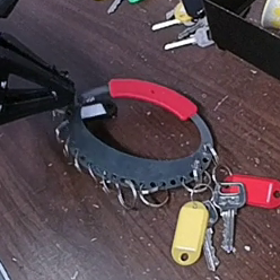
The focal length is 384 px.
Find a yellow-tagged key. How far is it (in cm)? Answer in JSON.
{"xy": [190, 232], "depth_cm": 28.0}
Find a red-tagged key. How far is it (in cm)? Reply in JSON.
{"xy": [253, 191], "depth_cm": 28.0}
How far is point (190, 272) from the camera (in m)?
0.271
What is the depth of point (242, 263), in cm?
26.2
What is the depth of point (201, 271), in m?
0.269
